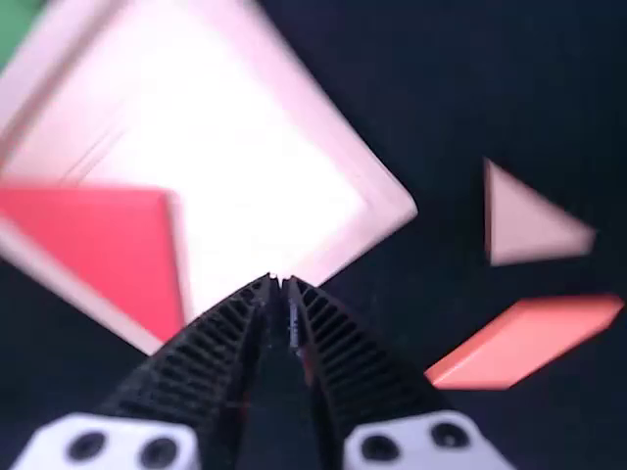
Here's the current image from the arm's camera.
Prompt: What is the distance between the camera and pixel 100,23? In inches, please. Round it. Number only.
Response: 5

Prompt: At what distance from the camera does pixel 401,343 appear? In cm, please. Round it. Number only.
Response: 19

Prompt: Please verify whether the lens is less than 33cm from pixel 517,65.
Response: Yes

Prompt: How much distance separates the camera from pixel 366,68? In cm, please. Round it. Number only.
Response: 14

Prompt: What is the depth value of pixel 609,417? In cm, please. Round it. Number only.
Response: 21

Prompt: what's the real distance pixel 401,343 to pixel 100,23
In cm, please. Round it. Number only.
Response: 16

